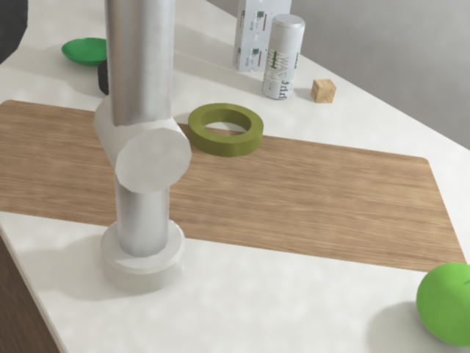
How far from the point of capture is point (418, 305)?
471mm

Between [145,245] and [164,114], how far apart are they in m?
0.142

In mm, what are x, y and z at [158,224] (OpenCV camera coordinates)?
(-72, 46, 460)

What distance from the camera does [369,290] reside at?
51.9 centimetres

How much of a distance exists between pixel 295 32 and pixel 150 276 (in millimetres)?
469

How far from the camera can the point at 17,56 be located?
86.5cm

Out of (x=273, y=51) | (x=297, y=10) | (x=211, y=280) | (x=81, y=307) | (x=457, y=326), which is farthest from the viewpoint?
(x=297, y=10)

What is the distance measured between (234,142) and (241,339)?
11.70 inches

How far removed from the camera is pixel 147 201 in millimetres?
435

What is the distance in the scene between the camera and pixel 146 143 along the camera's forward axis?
0.383 meters

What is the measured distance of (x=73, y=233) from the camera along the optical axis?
1.774 ft

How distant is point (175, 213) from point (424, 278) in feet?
0.937

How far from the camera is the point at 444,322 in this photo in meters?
0.441

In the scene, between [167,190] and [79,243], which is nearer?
[167,190]

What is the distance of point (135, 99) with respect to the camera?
0.370 m

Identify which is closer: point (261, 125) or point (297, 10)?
point (261, 125)

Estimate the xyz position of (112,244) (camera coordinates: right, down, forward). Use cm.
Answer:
(-12.3, 6.8, 48.7)
